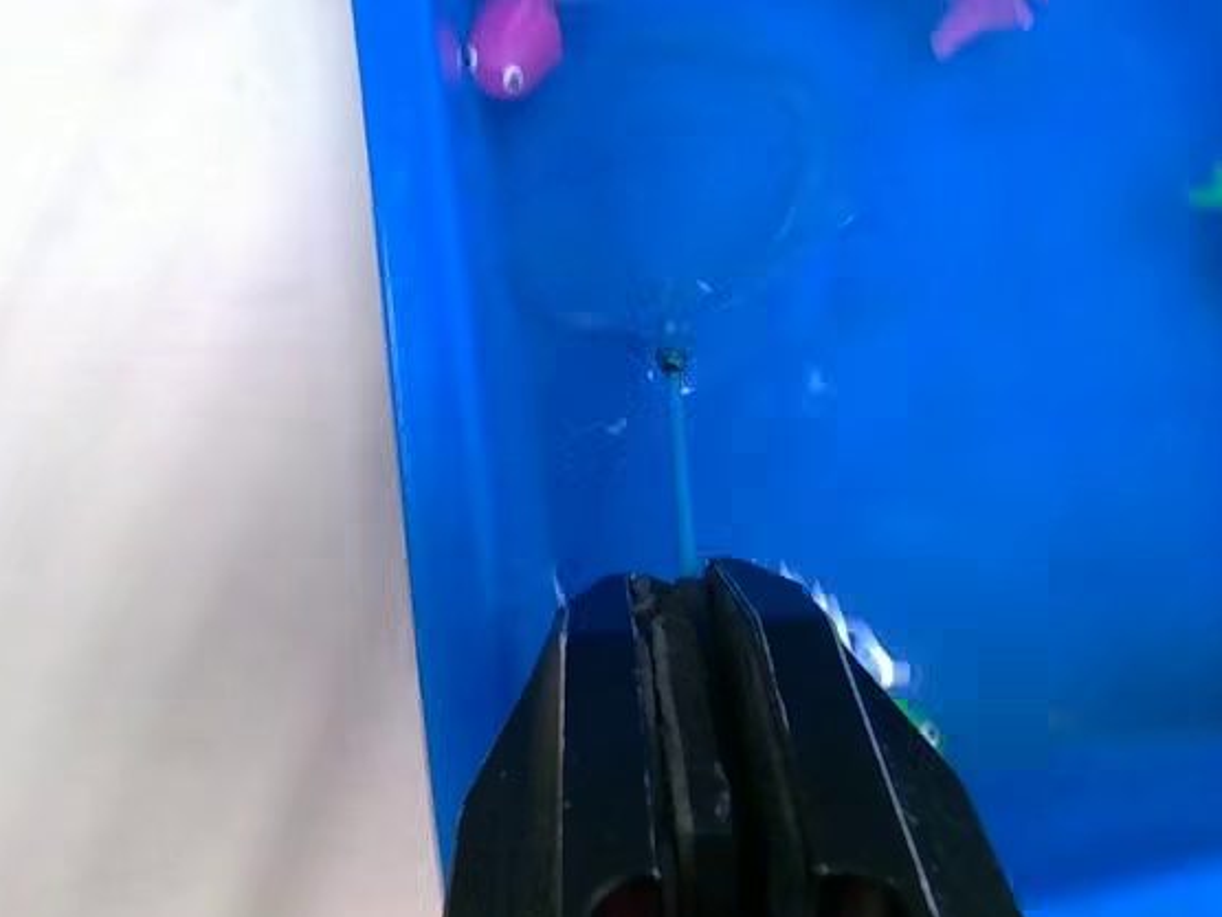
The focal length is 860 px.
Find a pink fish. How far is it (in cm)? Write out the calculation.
Position in the image: (517, 40)
Edge pixels: (469, 47), (561, 47)
Size in pixels = 561 - 469 = 92 px
Physical size ≈ 1.7 cm
Distance = focal length * physical size / size in pixels = 860 * 1.7 / 92 = 15.9 cm
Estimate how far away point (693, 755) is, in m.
0.066
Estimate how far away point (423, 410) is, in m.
0.122
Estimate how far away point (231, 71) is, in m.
0.173
